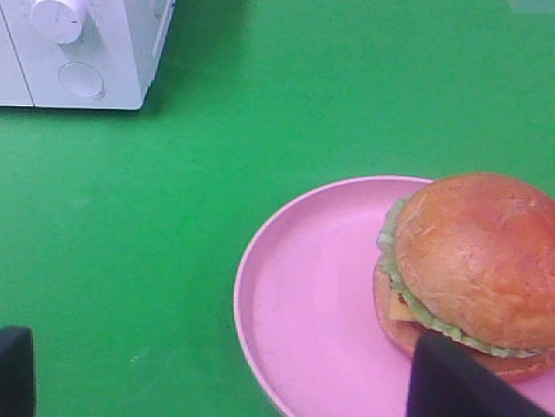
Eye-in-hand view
After mirroring the image top-to-bottom, on which side of the gripper, left or right, would the burger sit?

right

Is it false that the burger sits left of the photo's centre?

yes

